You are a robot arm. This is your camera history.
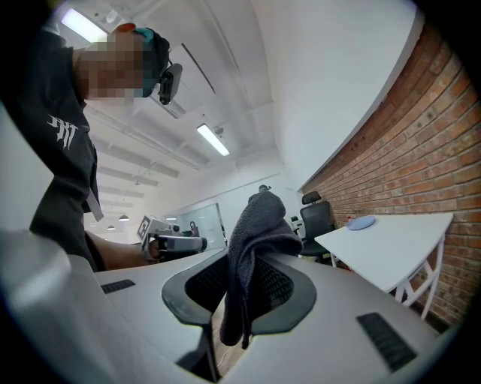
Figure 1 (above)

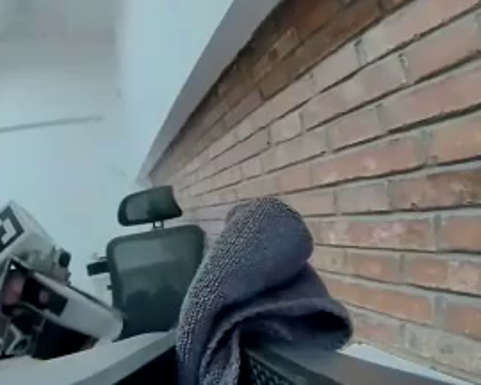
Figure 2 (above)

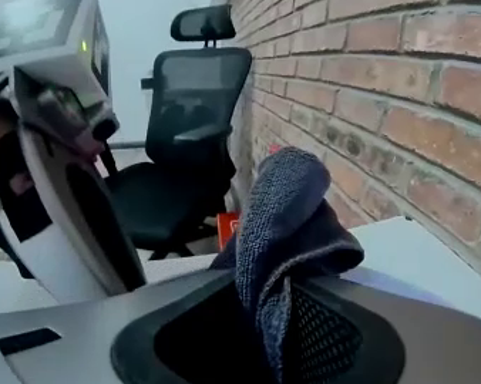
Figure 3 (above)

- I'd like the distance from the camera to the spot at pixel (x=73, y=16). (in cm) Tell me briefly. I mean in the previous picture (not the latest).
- Depth: 208 centimetres.
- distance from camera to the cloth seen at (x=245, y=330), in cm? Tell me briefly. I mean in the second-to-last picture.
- Roughly 9 centimetres from the viewpoint.
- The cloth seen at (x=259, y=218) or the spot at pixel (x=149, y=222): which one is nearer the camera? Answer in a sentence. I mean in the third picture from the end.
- The closer one is the cloth seen at (x=259, y=218).
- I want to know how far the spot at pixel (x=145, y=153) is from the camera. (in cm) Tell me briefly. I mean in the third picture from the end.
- Close to 237 centimetres.
